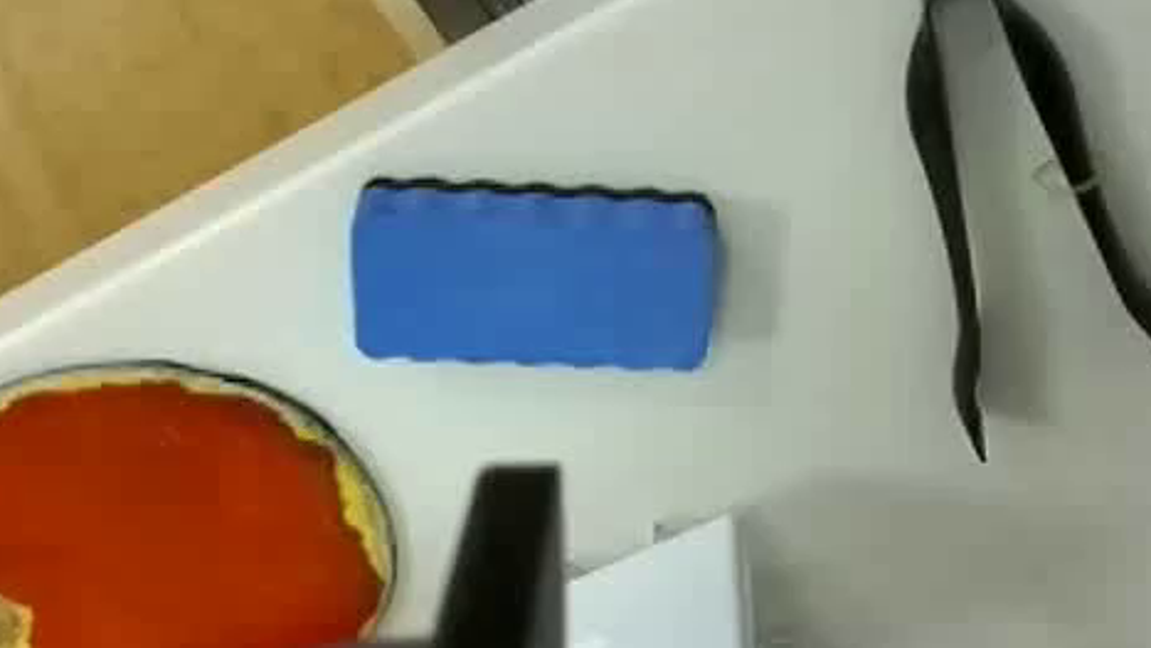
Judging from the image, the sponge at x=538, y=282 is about 108 mm long.
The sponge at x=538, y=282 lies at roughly 525 mm from the camera.
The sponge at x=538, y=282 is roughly 55 mm across.
